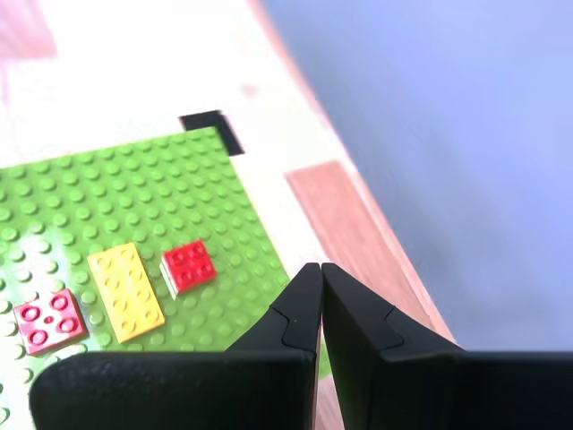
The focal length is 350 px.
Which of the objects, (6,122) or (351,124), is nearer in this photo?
(6,122)

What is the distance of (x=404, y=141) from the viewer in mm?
945

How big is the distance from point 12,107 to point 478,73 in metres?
0.803

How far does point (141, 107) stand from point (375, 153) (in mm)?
807

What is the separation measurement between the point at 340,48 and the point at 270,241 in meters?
0.874

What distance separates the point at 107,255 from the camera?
25.9 centimetres

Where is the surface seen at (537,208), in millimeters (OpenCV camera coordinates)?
(510, -14, 728)

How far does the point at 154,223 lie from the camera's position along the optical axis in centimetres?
29.9

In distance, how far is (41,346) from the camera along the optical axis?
223 millimetres

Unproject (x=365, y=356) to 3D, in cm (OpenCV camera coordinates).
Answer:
(1.4, 2.6, 6.5)

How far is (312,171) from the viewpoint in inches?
15.07

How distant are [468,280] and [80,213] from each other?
905 millimetres

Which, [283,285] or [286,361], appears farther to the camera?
[283,285]

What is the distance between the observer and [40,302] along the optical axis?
0.232 m

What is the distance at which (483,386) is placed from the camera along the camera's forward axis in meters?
0.036

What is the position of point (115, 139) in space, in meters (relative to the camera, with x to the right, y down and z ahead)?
(-0.159, -0.068, 0.315)

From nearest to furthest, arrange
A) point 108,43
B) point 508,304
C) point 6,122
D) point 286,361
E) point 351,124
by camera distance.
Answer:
point 286,361 → point 6,122 → point 108,43 → point 508,304 → point 351,124

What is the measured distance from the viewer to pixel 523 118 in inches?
27.65

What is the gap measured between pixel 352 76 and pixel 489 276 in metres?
0.653

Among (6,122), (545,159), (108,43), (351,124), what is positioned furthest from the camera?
(351,124)

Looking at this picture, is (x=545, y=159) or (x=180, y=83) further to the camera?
(x=545, y=159)

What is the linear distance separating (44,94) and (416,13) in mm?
802

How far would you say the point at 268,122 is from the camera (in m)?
0.386
